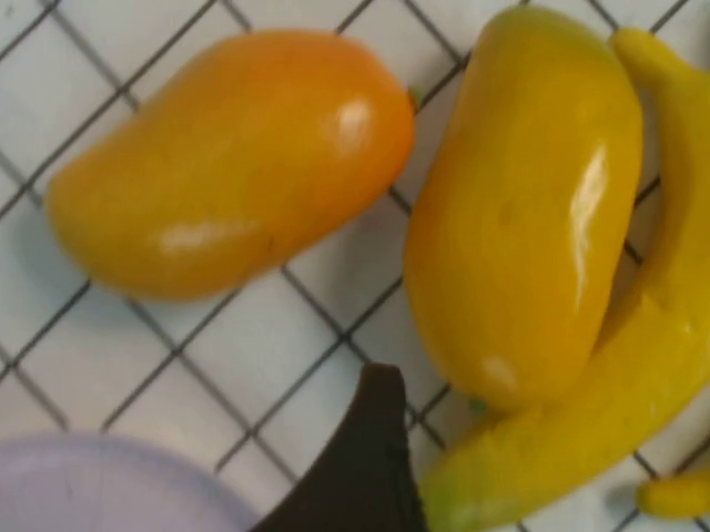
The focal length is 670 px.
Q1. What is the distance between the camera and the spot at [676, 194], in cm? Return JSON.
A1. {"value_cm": 22.5}

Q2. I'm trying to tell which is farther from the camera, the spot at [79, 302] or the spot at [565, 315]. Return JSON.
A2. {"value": "spot at [79, 302]"}

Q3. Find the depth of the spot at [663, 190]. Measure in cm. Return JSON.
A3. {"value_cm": 23.4}

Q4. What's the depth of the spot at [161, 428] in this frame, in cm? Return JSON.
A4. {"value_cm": 25.5}

